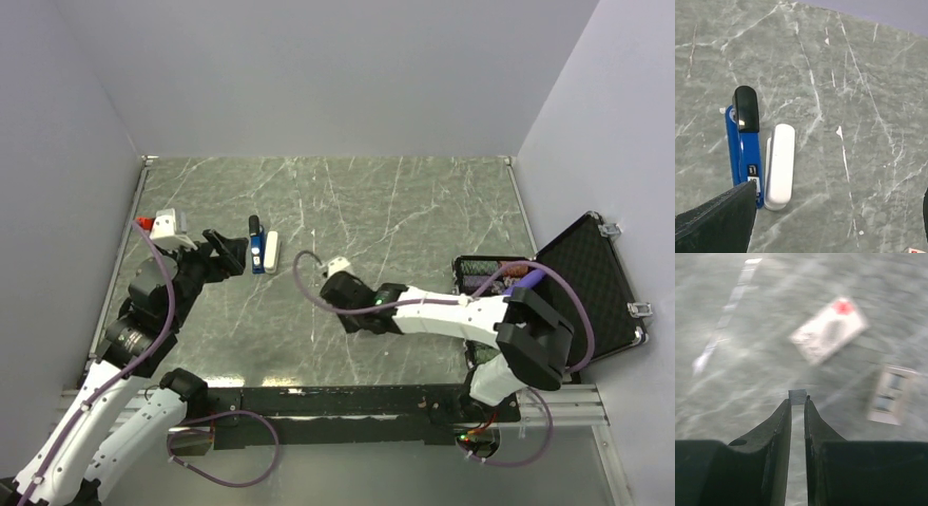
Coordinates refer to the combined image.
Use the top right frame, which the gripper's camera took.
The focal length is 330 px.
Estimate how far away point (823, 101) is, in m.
0.541
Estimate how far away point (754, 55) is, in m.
0.524
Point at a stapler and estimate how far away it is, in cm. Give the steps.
Position in the image: (778, 165)
Edges: (777, 209), (781, 124)
Size in the image = √((781 − 777)² + (209 − 124)²) = 85 px
Real size ≈ 10.8 cm
Depth = focal length × real size ÷ size in the image = 330 × 10.8 ÷ 85 = 41.9 cm
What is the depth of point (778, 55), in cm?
54.5
